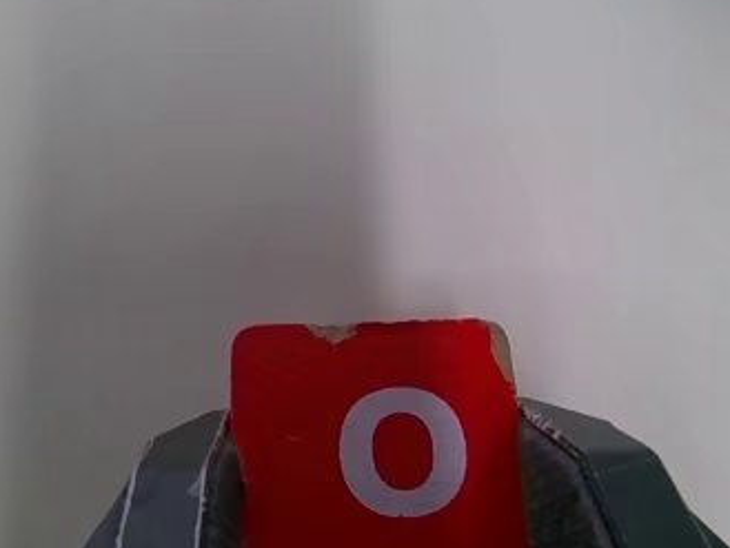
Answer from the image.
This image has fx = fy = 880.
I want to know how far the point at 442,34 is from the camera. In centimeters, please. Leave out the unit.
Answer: 13.7
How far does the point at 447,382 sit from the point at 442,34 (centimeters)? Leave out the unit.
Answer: 6.3
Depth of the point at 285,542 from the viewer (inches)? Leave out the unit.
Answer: 3.5
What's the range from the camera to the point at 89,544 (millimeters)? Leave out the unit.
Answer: 67
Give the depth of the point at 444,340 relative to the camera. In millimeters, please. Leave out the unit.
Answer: 97
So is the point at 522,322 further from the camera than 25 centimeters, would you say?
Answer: no
